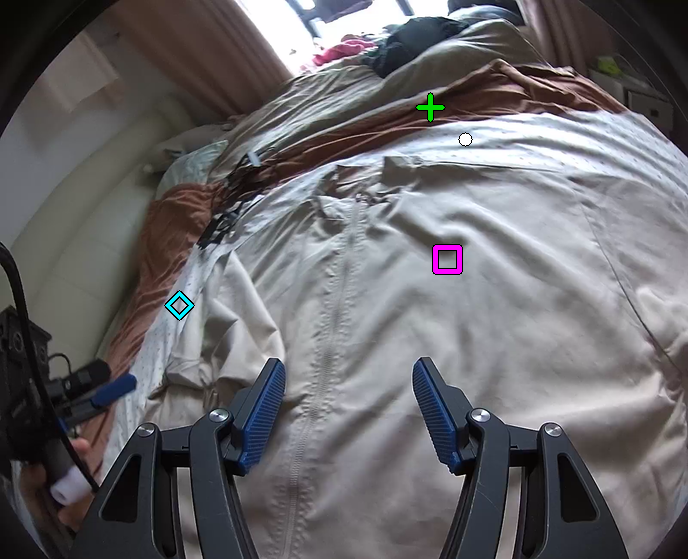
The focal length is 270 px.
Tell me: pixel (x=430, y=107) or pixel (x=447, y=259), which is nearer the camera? Pixel (x=447, y=259)
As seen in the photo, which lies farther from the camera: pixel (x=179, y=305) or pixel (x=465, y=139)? Pixel (x=179, y=305)
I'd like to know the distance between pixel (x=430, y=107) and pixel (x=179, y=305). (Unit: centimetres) About 71.5 centimeters
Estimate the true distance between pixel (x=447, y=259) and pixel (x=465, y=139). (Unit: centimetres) About 28.0 centimeters
